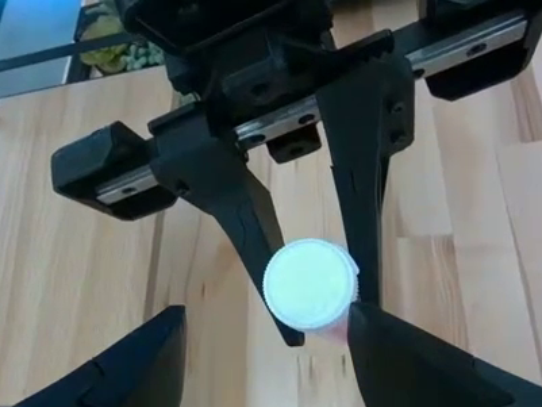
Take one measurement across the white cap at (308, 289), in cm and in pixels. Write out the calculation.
Actual size: about 2.7 cm
Opposite edges: (296, 329), (325, 241)
Apparent size = sqrt((325 - 296)^2 + (329 - 241)^2) = 93 px
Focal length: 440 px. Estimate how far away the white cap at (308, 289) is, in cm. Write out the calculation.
Distance = focal length * actual size / apparent size = 440 * 2.7 / 93 = 12.8 cm
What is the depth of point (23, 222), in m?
0.318
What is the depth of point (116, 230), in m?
0.289
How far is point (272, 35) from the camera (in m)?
0.144
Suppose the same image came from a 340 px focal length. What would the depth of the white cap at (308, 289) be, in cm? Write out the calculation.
Distance = focal length * actual size / apparent size = 340 * 2.7 / 93 = 9.9 cm
